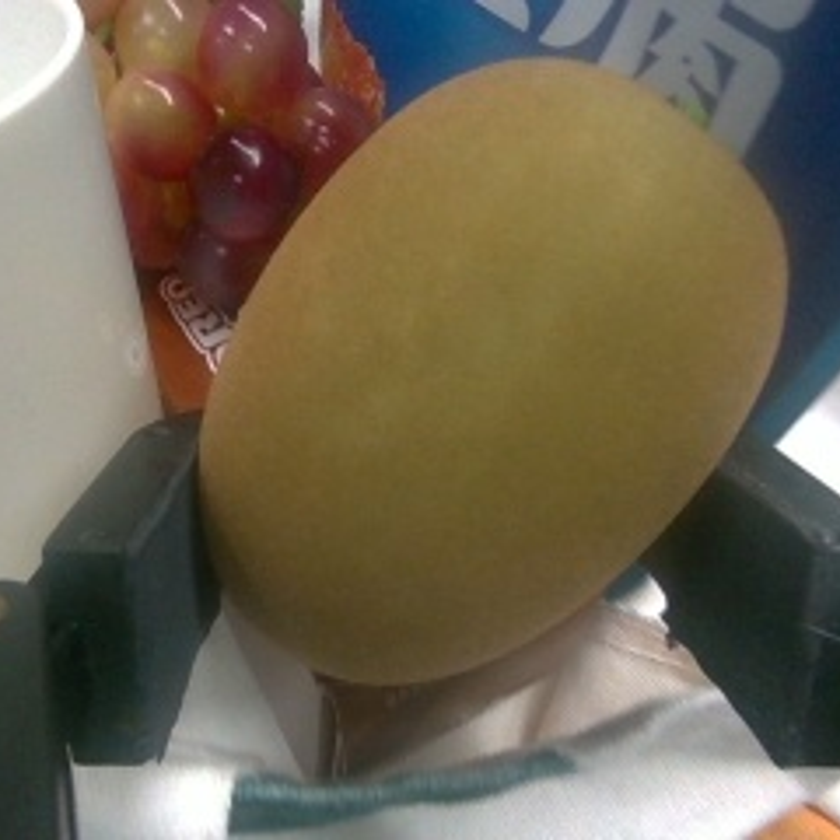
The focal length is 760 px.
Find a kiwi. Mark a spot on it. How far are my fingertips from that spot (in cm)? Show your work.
Where the fingertips would meet: at (425, 477), depth: about 11.2 cm
Kiwi: at (495, 369), depth: about 6.3 cm
Forward = object depth - fingertip depth = 6.3 - 11.2 = -4.9 cm
Right of the fingertips: about 0.2 cm
Down from the fingertips: about -1.3 cm
Straight-line distance = sqrt(forward^2 + right^2 + down^2) = sqrt((-4.9)^2 + 0.2^2 + (-1.3)^2) = 5.1 cm
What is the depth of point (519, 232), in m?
0.060
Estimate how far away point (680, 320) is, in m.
0.063
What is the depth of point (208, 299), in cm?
15.2
